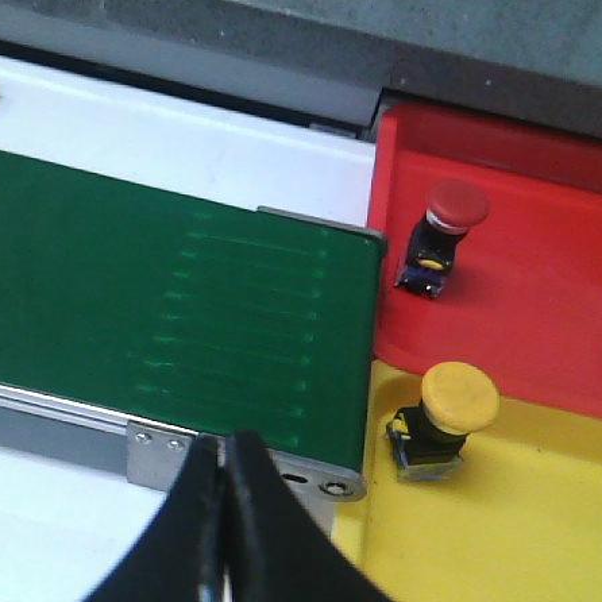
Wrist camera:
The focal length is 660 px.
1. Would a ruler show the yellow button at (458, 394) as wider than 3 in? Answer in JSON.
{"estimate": false}
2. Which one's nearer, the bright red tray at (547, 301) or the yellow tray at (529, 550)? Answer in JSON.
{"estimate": "yellow tray"}
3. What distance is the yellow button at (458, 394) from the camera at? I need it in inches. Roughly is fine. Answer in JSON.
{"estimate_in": 13}
